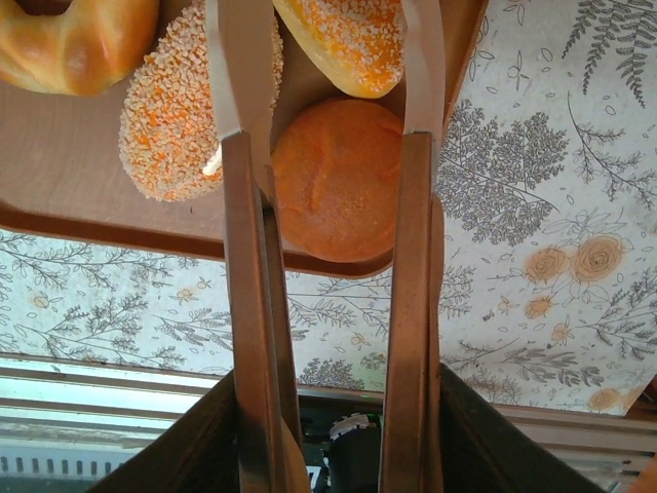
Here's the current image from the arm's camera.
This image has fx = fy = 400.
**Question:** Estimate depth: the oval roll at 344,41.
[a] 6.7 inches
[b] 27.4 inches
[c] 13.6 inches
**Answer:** a

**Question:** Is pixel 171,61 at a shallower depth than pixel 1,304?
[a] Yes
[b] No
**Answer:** a

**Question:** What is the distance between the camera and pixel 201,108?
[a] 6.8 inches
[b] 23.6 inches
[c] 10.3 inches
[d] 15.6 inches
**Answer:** a

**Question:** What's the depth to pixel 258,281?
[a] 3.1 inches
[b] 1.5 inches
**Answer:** a

